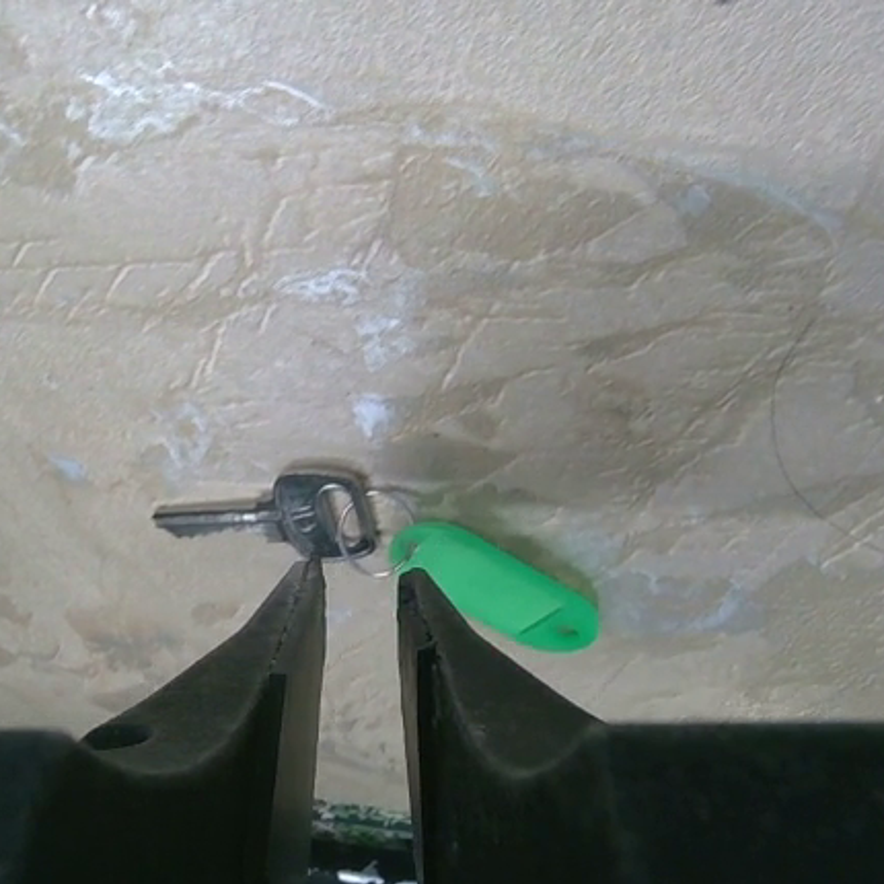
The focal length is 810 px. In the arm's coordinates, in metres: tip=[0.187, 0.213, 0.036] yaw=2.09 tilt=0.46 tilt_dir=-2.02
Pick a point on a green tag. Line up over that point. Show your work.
Green tag: pixel (500, 591)
Spot straight below the gripper: (394, 516)
Offset right in the image ~ 0.025 m
Offset up in the image ~ -0.013 m
Image right, in the arm's axes = (cos(yaw), sin(yaw)) = (cos(2.09), sin(2.09)) = (-0.496, 0.868)
Image up, in the arm's axes = (-sin(yaw), cos(yaw)) = (-0.868, -0.496)
Move = offset right * image right + offset up * image up = 0.025 * (-0.496, 0.868) + (-0.013) * (-0.868, -0.496) = (-0.001, 0.028) m
Goal = tip + move = (0.187, 0.213) + (-0.001, 0.028) = (0.186, 0.241) m
Distance to move = sqrt((-0.001)**2 + 0.028**2) = 0.028 m
Lined up before moving (within 0.02 m)? 0.028 >= 0.02, so no
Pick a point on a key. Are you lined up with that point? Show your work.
Key: pixel (303, 508)
Spot straight below the gripper: (394, 516)
Offset right in the image ~ -0.019 m
Offset up in the image ~ 0.001 m
Image right, in the arm's axes = (cos(yaw), sin(yaw)) = (cos(2.09), sin(2.09)) = (-0.496, 0.868)
Image up, in the arm's axes = (-sin(yaw), cos(yaw)) = (-0.868, -0.496)
Move = offset right * image right + offset up * image up = -0.019 * (-0.496, 0.868) + 0.001 * (-0.868, -0.496) = (0.009, -0.017) m
Goal = tip + move = (0.187, 0.213) + (0.009, -0.017) = (0.196, 0.196) m
Distance to move = sqrt(0.009**2 + (-0.017)**2) = 0.019 m
Lined up (within 0.02 m)? 0.019 < 0.02, so yes
